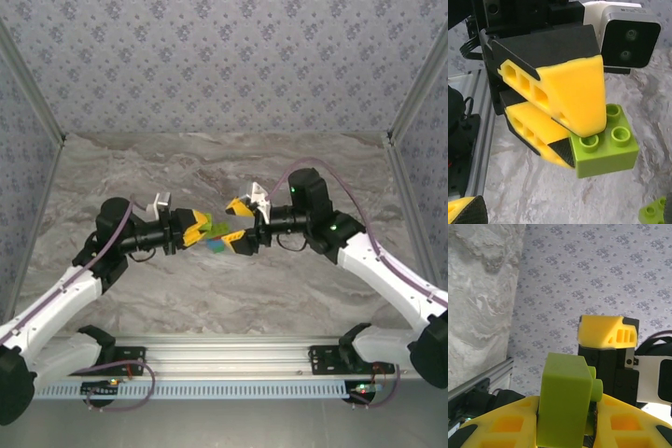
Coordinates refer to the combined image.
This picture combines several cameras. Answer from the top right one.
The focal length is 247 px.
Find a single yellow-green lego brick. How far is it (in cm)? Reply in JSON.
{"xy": [606, 144], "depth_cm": 12.4}
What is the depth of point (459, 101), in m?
0.425
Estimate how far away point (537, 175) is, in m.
0.432
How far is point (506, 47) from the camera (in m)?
0.124
